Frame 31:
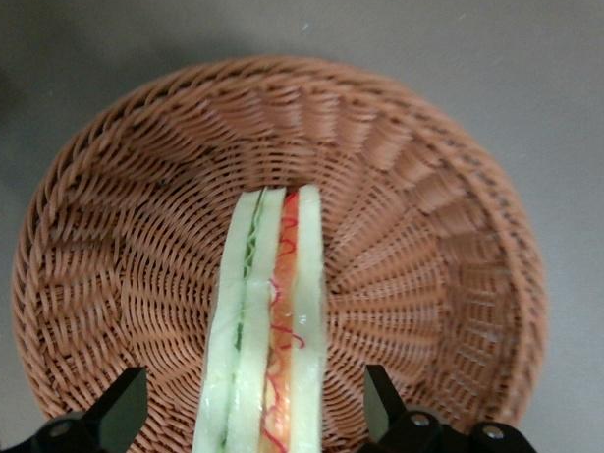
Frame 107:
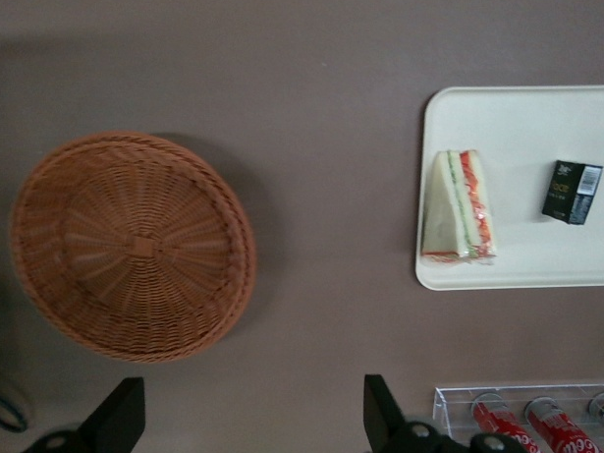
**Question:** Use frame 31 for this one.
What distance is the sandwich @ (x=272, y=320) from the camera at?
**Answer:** 6.8 inches

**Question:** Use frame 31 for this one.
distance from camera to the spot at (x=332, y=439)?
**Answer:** 10.5 inches

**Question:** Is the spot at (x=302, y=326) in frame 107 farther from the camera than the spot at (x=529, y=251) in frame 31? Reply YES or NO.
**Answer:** YES

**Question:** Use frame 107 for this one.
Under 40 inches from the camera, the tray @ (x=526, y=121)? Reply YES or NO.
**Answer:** YES

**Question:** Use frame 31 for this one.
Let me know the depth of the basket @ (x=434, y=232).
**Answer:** 9.1 inches

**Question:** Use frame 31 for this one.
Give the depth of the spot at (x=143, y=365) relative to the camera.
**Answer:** 10.4 inches

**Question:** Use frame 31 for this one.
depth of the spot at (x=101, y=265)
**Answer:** 9.6 inches

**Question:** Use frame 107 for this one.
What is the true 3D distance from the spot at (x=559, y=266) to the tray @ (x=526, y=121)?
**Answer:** 8.4 inches

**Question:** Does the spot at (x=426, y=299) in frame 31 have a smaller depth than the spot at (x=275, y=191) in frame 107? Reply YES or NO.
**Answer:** YES

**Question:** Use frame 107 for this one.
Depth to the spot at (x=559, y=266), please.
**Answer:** 20.8 inches

